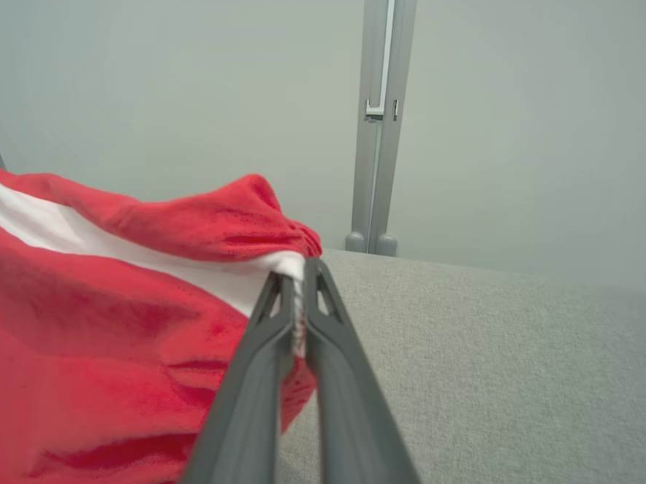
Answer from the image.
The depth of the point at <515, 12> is 0.538 m.
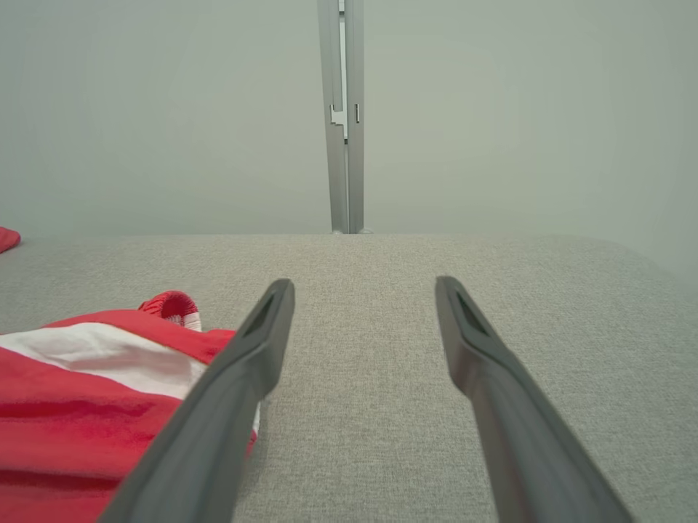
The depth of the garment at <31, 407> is 0.190 m.
